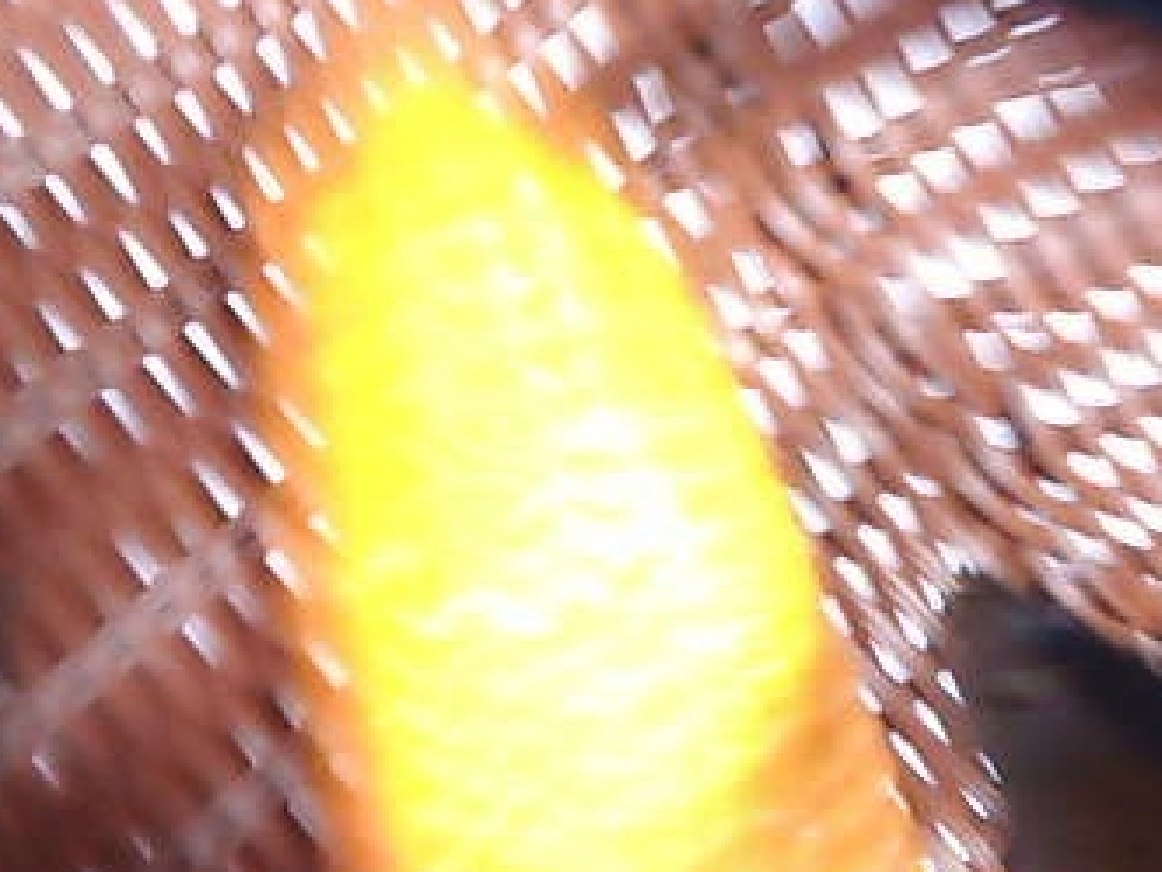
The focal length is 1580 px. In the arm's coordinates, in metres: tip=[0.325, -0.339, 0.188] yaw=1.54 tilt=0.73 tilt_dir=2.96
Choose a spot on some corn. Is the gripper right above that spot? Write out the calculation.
Corn: at (593, 660)
Spot straight below the gripper: (477, 628)
Offset right in the image ≈ 0.002 m
Offset up in the image ≈ -0.007 m
Image right, in the arm's axes = (cos(yaw), sin(yaw)) = (cos(1.54), sin(1.54)) = (0.031, 1.000)
Image up, in the arm's axes = (-sin(yaw), cos(yaw)) = (-1.000, 0.031)
Move = offset right * image right + offset up * image up = 0.002 * (0.031, 1.000) + (-0.007) * (-1.000, 0.031) = (0.007, 0.002) m
New position = tip + move = (0.325, -0.339) + (0.007, 0.002) = (0.332, -0.337) m
Length of the move = sqrt(0.007^2 + 0.002^2) = 0.007 m
Lined up (within 0.02 m)? 0.007 < 0.02, so yes
